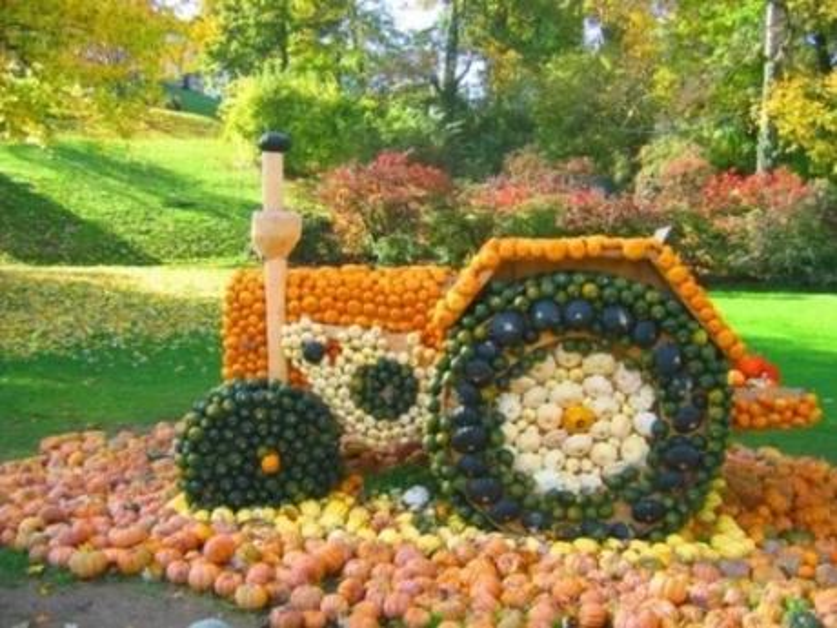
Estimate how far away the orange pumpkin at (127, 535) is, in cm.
503.7
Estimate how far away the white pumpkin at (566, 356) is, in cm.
529.7
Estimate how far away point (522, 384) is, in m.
5.312
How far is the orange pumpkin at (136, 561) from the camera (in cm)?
483.6
